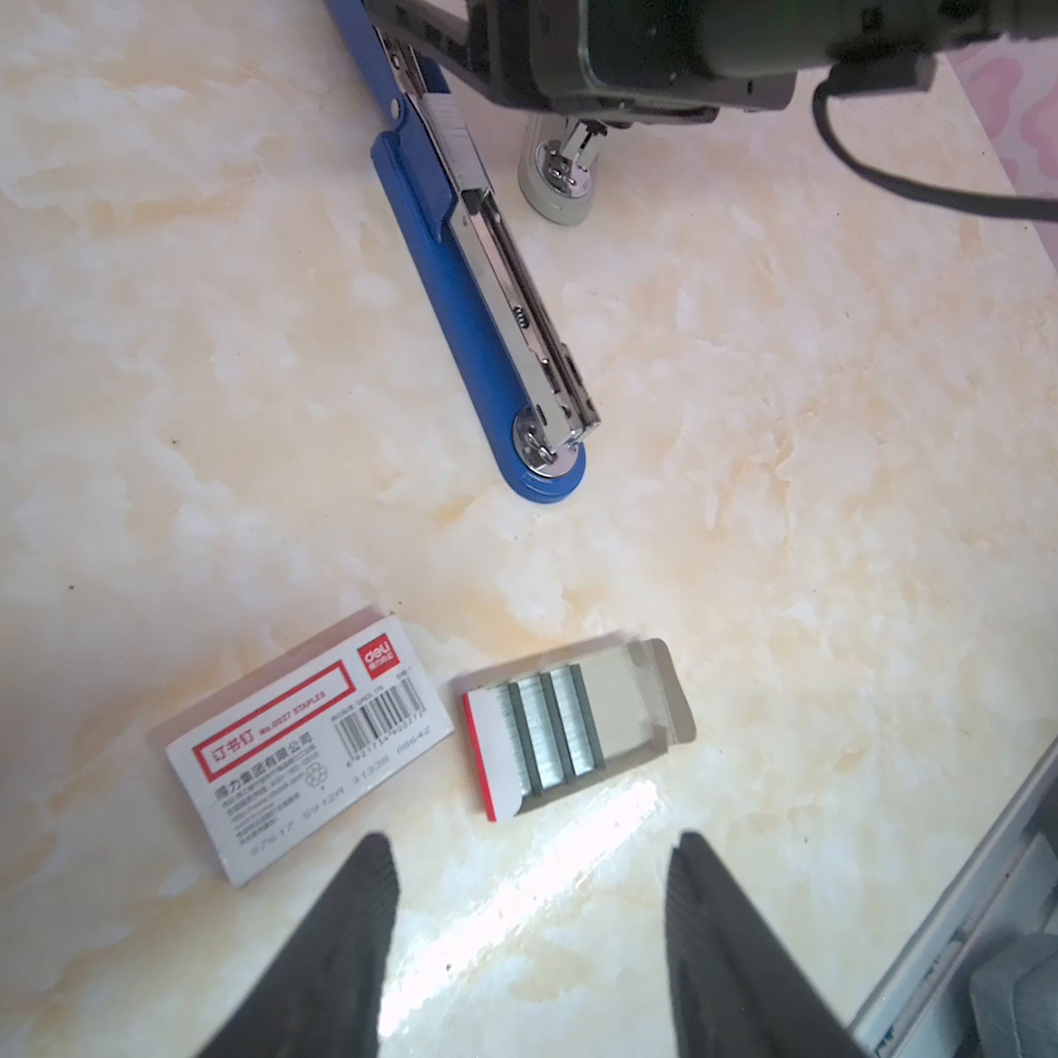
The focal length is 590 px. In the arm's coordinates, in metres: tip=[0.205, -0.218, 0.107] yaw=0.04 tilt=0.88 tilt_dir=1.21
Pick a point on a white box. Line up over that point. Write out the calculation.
White box: at (301, 741)
Spot straight below the gripper: (382, 811)
Error right in the picture ≈ -0.026 m
Error up in the picture ≈ 0.018 m
Picture right, in the arm's axes = (cos(yaw), sin(yaw)) = (cos(0.04), sin(0.04)) = (0.999, 0.040)
Picture up, in the arm's axes = (-sin(yaw), cos(yaw)) = (-0.040, 0.999)
Move = error right × picture right + error up × picture up = -0.026 × (0.999, 0.040) + 0.018 × (-0.040, 0.999) = (-0.027, 0.017) m
Goal = tip + move = (0.205, -0.218) + (-0.027, 0.017) = (0.178, -0.201) m
Distance to move = √((-0.027)² + 0.017²) = 0.032 m
Lined up already (within 0.02 m)? 0.032 ≥ 0.02, so no
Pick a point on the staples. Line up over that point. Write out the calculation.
Staples: at (547, 733)
Spot straight below the gripper: (382, 811)
Error right in the picture ≈ 0.056 m
Error up in the picture ≈ 0.021 m
Picture right, in the arm's axes = (cos(yaw), sin(yaw)) = (cos(0.04), sin(0.04)) = (0.999, 0.040)
Picture up, in the arm's axes = (-sin(yaw), cos(yaw)) = (-0.040, 0.999)
Move = error right × picture right + error up × picture up = 0.056 × (0.999, 0.040) + 0.021 × (-0.040, 0.999) = (0.055, 0.023) m
Goal = tip + move = (0.205, -0.218) + (0.055, 0.023) = (0.260, -0.195) m
Distance to move = √(0.055² + 0.023²) = 0.060 m
Lined up already (within 0.02 m)? 0.060 ≥ 0.02, so no
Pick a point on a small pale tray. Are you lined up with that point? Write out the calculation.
Small pale tray: at (658, 706)
Spot straight below the gripper: (382, 811)
Error right in the picture ≈ 0.100 m
Error up in the picture ≈ 0.029 m
Picture right, in the arm's axes = (cos(yaw), sin(yaw)) = (cos(0.04), sin(0.04)) = (0.999, 0.040)
Picture up, in the arm's axes = (-sin(yaw), cos(yaw)) = (-0.040, 0.999)
Move = error right × picture right + error up × picture up = 0.100 × (0.999, 0.040) + 0.029 × (-0.040, 0.999) = (0.099, 0.033) m
Goal = tip + move = (0.205, -0.218) + (0.099, 0.033) = (0.304, -0.185) m
Distance to move = √(0.099² + 0.033²) = 0.104 m
Lined up (within 0.02 m)? 0.104 ≥ 0.02, so no
